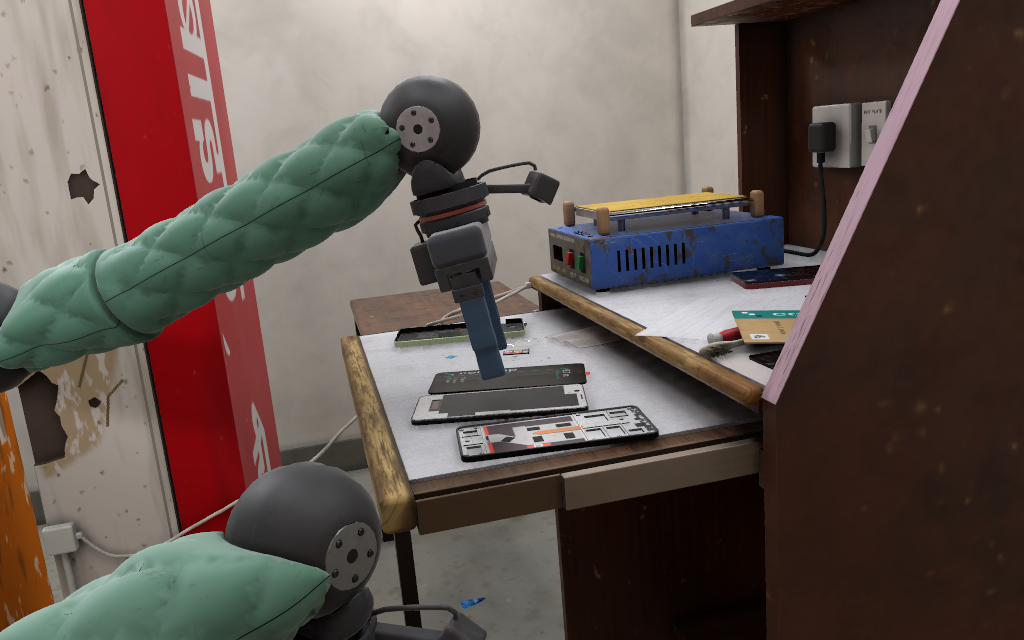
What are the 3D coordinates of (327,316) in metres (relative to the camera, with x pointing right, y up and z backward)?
(-0.550, 0.010, -2.436)

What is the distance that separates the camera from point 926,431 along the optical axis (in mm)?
645

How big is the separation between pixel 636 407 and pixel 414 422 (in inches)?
7.81

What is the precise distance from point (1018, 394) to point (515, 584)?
132.8cm

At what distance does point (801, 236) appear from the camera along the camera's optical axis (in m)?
1.25

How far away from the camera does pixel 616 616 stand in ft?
4.37

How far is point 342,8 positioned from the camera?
2283 mm

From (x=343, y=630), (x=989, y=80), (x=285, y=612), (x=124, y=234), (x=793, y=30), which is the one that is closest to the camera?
(x=285, y=612)

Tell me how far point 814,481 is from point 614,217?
1.594 feet

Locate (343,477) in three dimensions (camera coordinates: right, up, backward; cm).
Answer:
(-9.7, -9.0, -46.9)

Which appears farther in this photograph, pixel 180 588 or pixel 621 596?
pixel 621 596

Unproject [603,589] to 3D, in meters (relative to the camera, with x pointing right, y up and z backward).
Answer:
(0.147, -0.434, -1.315)

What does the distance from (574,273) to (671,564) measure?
0.56 m

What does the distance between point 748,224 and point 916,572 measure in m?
0.51

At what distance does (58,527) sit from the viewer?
3.707ft

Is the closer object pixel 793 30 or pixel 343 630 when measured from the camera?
pixel 343 630

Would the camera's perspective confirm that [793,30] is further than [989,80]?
Yes

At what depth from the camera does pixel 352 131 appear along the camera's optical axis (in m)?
0.69

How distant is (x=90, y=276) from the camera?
0.75 meters

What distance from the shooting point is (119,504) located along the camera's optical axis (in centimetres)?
115.8

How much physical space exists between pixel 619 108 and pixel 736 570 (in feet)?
5.21

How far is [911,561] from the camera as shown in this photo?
0.67m

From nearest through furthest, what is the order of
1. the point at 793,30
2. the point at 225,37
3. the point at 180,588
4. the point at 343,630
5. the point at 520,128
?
the point at 180,588 → the point at 343,630 → the point at 793,30 → the point at 225,37 → the point at 520,128
